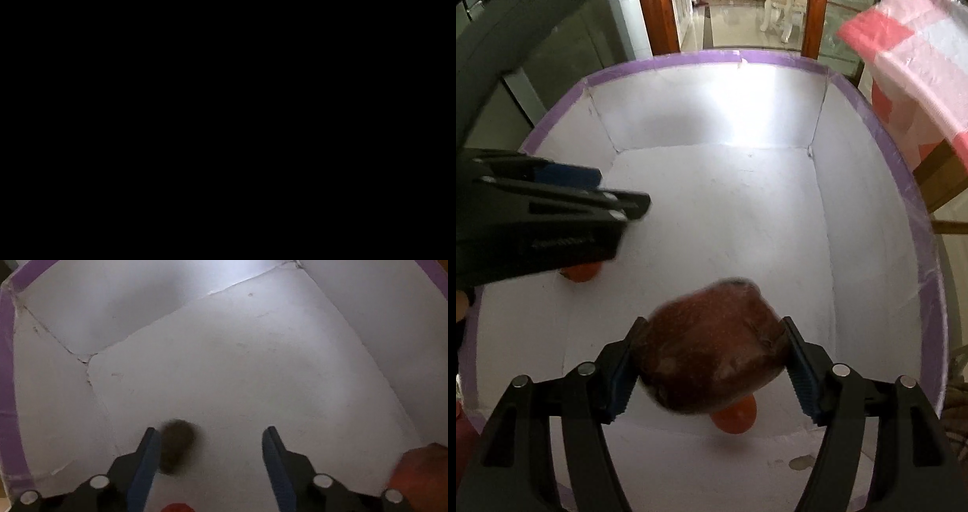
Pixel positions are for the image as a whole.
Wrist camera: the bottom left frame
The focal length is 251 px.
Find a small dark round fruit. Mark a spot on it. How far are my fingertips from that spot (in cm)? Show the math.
Where the fingertips would meet: pixel (212, 437), depth ≈ 13.1 cm
Small dark round fruit: pixel (178, 446), depth ≈ 17.9 cm
Ahead = object depth − fingertip depth = 17.9 − 13.1 = 4.8 cm
Right of the fingertips ≈ -2.5 cm
Down from the fingertips ≈ 2.0 cm
Total distance = √(ahead² + right² + down²) = √(4.8² + (-2.5)² + 2.0²) = 5.8 cm
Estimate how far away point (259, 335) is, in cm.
21.1
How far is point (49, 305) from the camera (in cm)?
12.9
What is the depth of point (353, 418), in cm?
18.9
